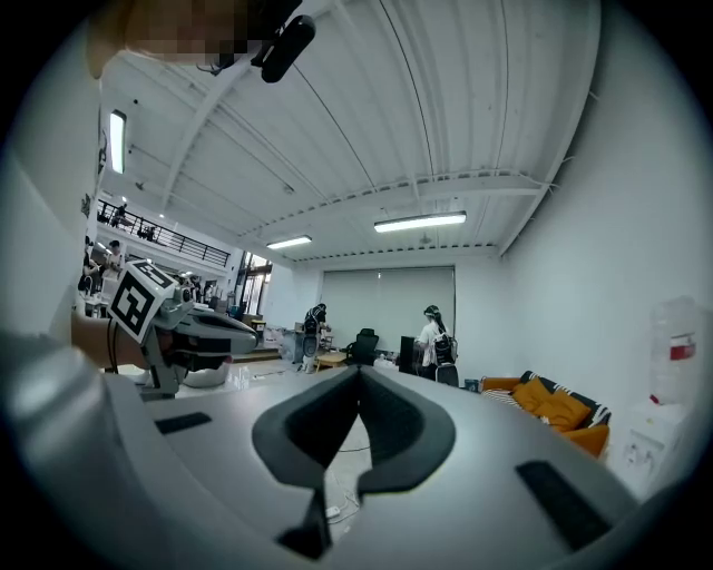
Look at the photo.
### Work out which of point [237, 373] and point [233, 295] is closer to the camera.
point [237, 373]

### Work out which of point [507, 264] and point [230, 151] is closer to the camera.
point [230, 151]

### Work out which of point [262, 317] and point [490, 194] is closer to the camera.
point [490, 194]

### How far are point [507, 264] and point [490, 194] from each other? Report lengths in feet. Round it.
7 ft

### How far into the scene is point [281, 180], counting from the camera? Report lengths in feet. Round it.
7 ft

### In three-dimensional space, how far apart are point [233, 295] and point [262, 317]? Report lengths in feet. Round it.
9 ft

